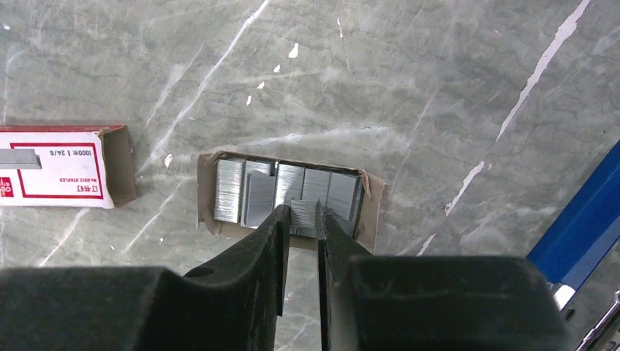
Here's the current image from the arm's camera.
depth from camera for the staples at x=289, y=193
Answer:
Close to 15.4 cm.
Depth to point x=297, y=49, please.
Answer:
Approximately 14.2 cm.
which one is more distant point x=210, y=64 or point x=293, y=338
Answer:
Probably point x=293, y=338.
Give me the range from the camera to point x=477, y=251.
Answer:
16.0 cm or so.
